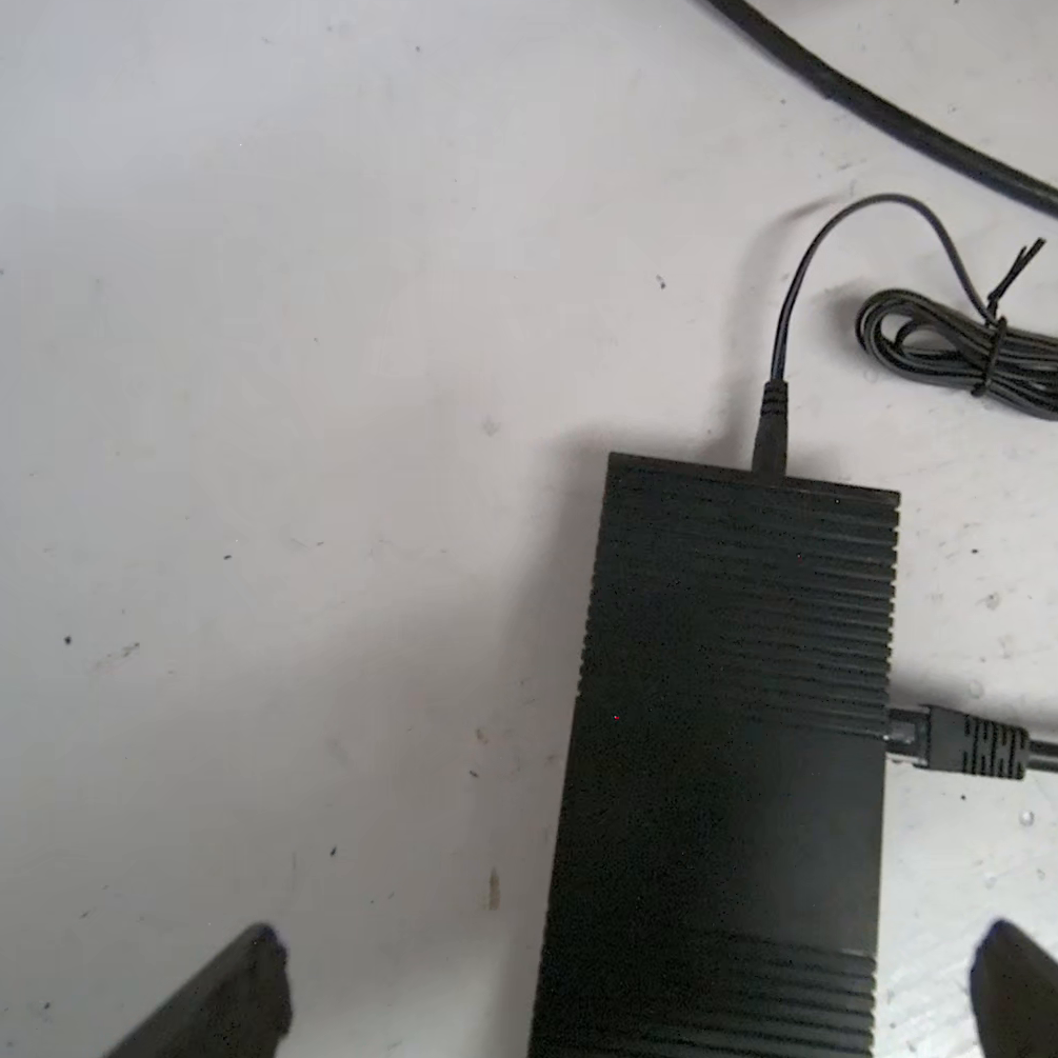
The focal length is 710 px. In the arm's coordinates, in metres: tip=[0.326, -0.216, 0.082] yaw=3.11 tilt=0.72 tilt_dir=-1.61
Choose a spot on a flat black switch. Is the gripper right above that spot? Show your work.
Flat black switch: pixel (719, 810)
Spot straight below the gripper: (613, 891)
Error right in the image ≈ 0.022 m
Error up in the image ≈ 0.015 m
Image right, in the arm's axes = (cos(yaw), sin(yaw)) = (cos(3.11), sin(3.11)) = (-1.000, 0.032)
Image up, in the arm's axes = (-sin(yaw), cos(yaw)) = (-0.032, -1.000)
Move = error right · image right + error up · image up = 0.022 · (-1.000, 0.032) + 0.015 · (-0.032, -1.000) = (-0.022, -0.014) m
New position = tip + move = (0.326, -0.216) + (-0.022, -0.014) = (0.304, -0.230) m
Length of the move = √((-0.022)² + (-0.014)²) = 0.026 m
Lined up (within 0.02 m)? 0.026 ≥ 0.02, so no
